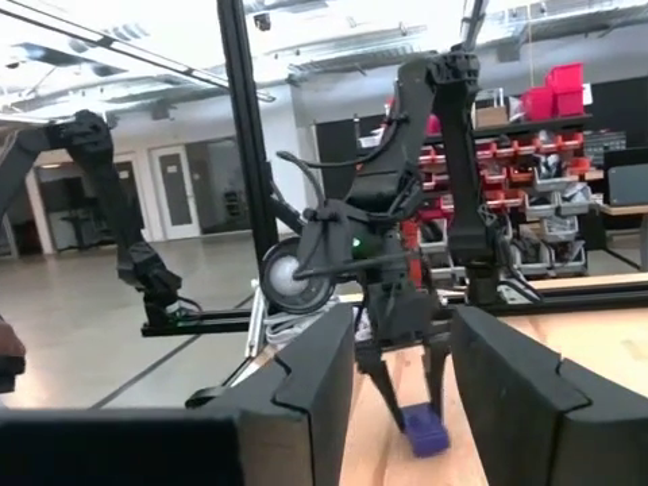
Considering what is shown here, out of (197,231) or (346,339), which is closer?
(346,339)

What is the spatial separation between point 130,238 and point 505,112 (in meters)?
2.031

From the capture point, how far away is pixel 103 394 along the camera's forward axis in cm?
265.1

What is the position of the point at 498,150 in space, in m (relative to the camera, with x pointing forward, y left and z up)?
(2.179, -0.904, 0.478)

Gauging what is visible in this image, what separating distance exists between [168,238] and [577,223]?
4760mm

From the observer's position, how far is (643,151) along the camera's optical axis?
188.6 centimetres

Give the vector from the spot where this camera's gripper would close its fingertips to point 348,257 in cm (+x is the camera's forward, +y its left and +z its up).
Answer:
(29.7, -0.5, 0.6)

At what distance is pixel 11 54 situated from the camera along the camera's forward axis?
4.390m

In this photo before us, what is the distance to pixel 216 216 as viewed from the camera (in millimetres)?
5444

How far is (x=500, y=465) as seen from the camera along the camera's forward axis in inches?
2.93

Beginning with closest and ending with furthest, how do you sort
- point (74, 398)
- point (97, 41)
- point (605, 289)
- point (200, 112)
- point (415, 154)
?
1. point (415, 154)
2. point (605, 289)
3. point (74, 398)
4. point (97, 41)
5. point (200, 112)

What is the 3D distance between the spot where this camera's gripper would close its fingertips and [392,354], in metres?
0.539

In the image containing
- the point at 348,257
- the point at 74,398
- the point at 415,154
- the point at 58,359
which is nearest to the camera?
the point at 348,257

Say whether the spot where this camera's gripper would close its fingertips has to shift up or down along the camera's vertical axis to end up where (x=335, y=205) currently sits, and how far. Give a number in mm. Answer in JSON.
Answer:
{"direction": "up", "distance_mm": 55}

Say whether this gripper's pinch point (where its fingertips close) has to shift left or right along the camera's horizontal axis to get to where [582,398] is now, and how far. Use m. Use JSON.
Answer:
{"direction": "right", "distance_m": 0.017}

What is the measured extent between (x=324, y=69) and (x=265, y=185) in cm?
476.6

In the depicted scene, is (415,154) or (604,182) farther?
(604,182)

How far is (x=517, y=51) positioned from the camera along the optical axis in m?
4.453

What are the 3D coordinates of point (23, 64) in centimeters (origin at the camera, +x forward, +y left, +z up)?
(462.9, 304.1, 181.9)

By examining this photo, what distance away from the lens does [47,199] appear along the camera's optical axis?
5339mm

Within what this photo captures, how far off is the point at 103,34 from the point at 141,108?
1.321 m

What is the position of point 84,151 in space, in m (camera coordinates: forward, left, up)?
(0.736, 0.388, 0.149)

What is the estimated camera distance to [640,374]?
0.459 metres

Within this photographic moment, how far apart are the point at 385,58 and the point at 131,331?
3.847m

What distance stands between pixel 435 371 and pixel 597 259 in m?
3.601

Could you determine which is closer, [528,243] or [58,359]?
[528,243]

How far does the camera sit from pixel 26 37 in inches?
163.83
